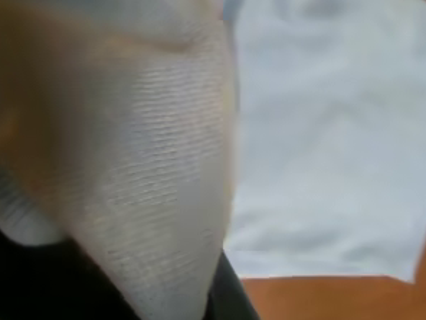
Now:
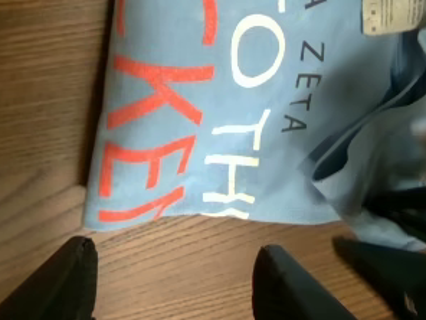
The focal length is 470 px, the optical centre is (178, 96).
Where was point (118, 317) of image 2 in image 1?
out of view
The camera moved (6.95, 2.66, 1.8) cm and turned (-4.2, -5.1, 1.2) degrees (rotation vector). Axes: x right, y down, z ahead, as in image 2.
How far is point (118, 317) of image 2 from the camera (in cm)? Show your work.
Match in image 1: out of view, so can't triangulate
Depth ≈ 31.5 cm
